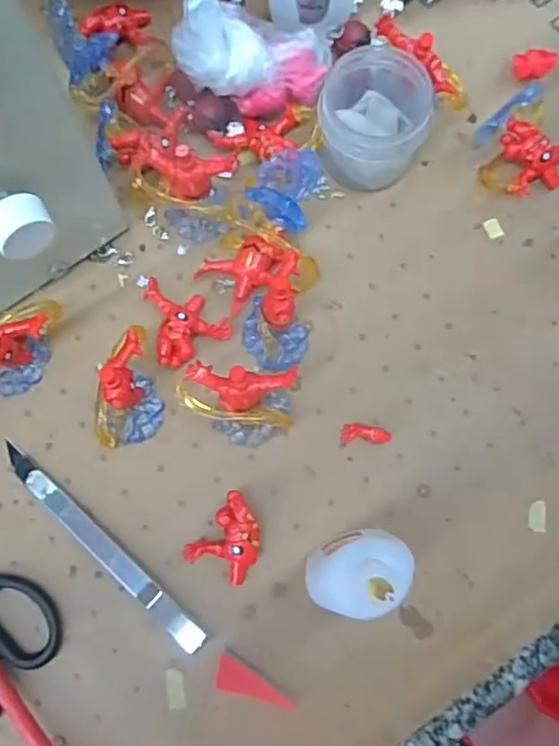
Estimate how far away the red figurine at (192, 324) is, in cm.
31.5
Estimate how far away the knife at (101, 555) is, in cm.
29.5
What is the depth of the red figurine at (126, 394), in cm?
29.3
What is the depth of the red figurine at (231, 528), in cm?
29.2
